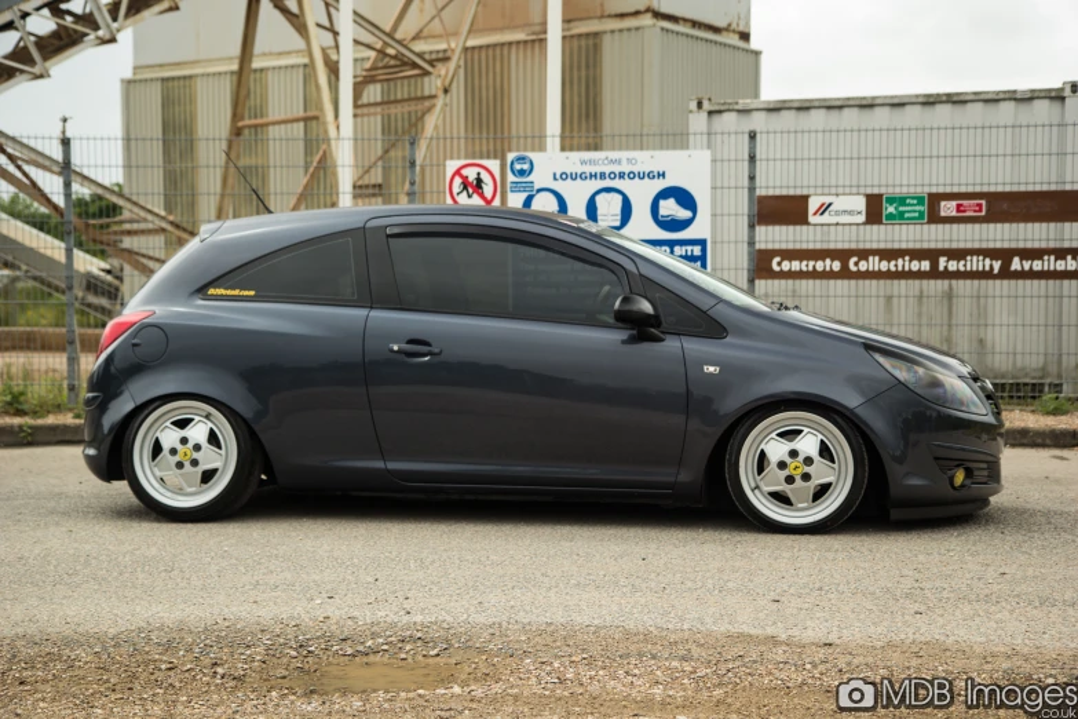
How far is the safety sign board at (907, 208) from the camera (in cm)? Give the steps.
Edge pixels: (883, 208), (927, 208)
Real size: about 38.0 cm
Size in the image = 927 - 883 = 44 px
Focal length: about 1330 px
Depth = focal length * real size / size in the image = 1330 * 38.0 / 44 = 1148.6 cm
